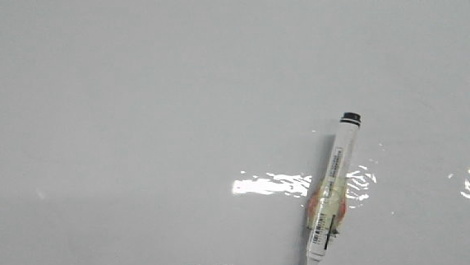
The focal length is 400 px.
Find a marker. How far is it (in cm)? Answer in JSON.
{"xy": [326, 210], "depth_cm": 31.3}
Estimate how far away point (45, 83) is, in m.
0.341
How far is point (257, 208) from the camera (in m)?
0.335
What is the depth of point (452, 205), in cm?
33.5
